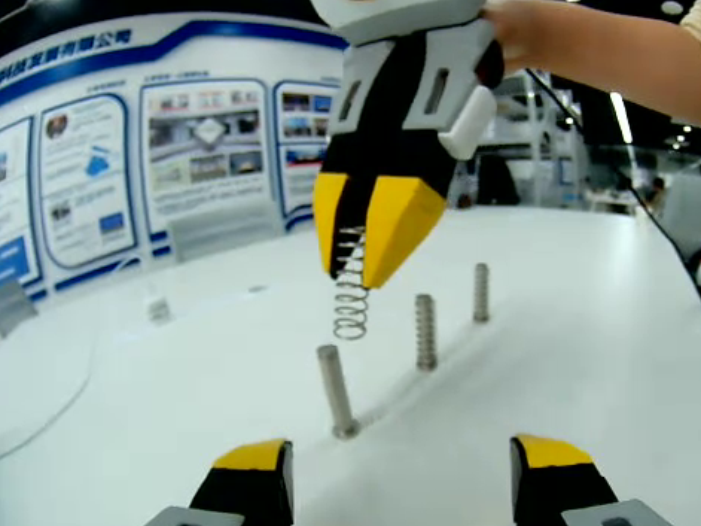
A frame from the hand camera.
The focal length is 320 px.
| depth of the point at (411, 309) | 344 millimeters |
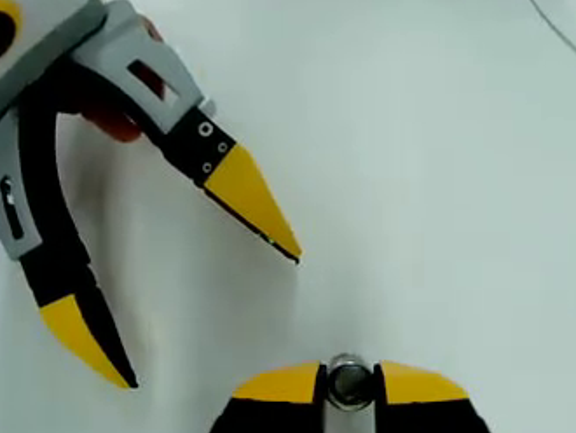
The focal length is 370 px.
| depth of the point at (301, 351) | 164 millimeters |
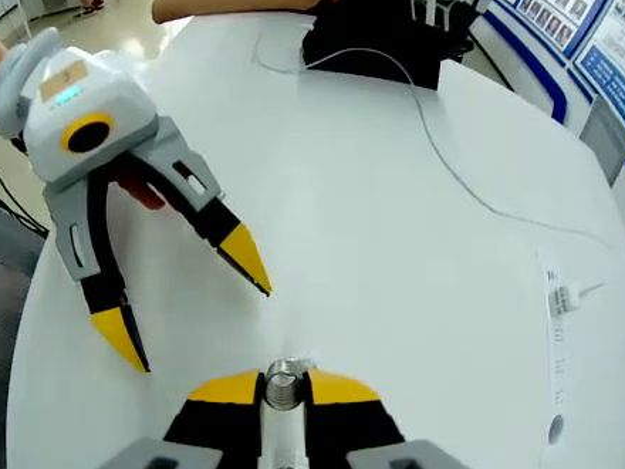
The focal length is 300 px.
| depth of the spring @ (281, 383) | 110 millimeters |
